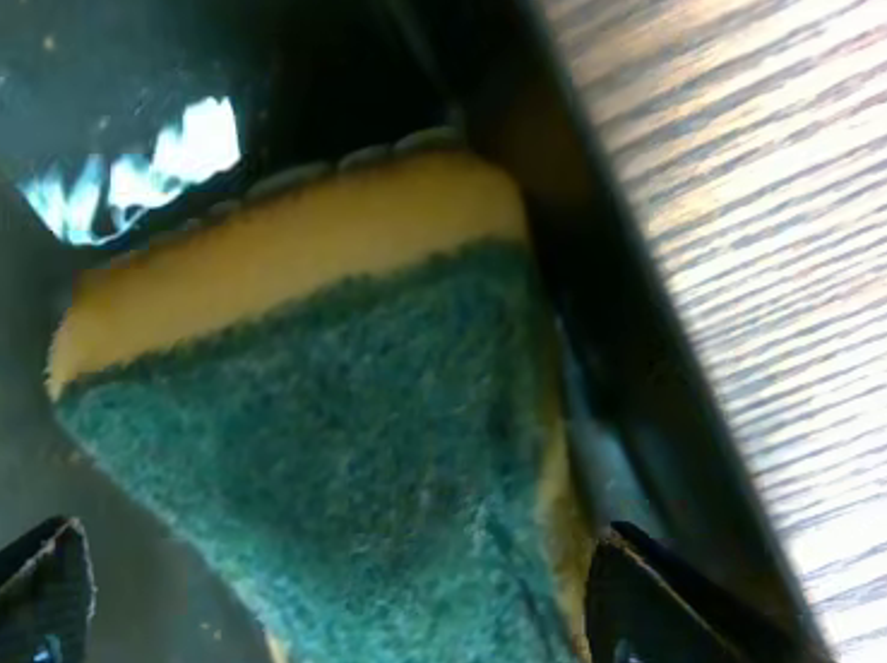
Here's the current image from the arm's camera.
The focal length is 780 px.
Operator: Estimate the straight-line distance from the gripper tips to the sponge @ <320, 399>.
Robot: Distance is 2.5 centimetres.
